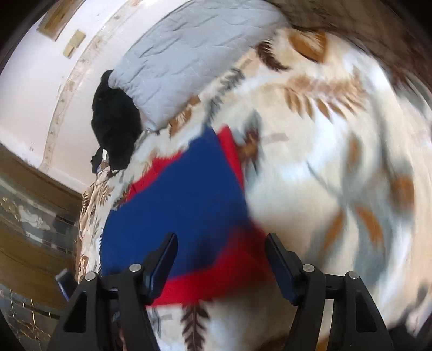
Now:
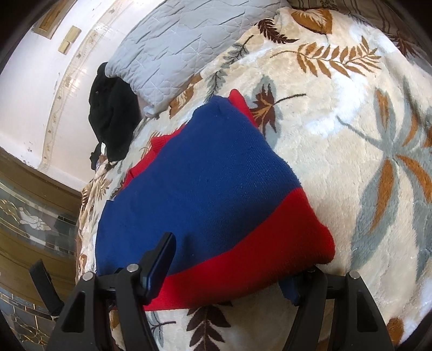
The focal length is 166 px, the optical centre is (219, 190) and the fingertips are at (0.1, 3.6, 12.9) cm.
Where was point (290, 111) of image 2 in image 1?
[270, 151]
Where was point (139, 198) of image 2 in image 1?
[140, 210]
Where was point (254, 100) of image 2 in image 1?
[243, 135]
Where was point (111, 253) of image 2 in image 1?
[117, 257]
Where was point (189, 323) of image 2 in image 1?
[182, 315]
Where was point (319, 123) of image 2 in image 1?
[291, 167]
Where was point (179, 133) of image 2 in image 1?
[177, 158]
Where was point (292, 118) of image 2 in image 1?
[270, 159]
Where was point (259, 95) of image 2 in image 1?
[247, 131]
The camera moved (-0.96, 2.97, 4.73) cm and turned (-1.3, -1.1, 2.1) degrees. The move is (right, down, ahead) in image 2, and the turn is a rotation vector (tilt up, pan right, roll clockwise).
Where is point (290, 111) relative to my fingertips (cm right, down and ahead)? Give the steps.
Match in image 1: (270, 151)
Lens distortion: too large to triangulate
Estimated depth: about 15.5 cm
Right of the camera: about 7.8 cm
Down from the camera: about -8.7 cm
From the fingertips = (right, down, depth) - fingertips = (7.8, -8.7, 15.5) - (0.1, 3.6, 12.9) = (7.7, -12.3, 2.6) cm
Is that point where the fingertips would close? no
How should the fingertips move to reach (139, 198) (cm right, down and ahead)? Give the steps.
Match in image 1: (140, 210)
Lens distortion: too large to triangulate
Estimated depth: about 23.1 cm
Right of the camera: about -12.1 cm
Down from the camera: about 1.3 cm
From the fingertips = (right, down, depth) - fingertips = (-12.1, 1.3, 23.1) - (0.1, 3.6, 12.9) = (-12.2, -2.3, 10.2) cm
Is that point where the fingertips would close? no
